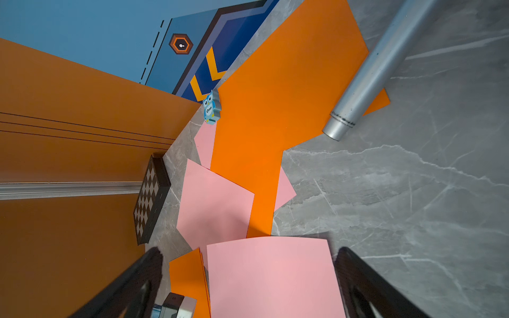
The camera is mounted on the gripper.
> If we moved the silver metal cylinder at (414, 16) instead of the camera, which way sideways would it need to go to be horizontally centred in the photo? Format: JSON
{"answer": "left"}
> Moving forward 9 inches, would the gripper's fingertips stop short of the silver metal cylinder at (414, 16)? Format: JSON
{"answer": false}
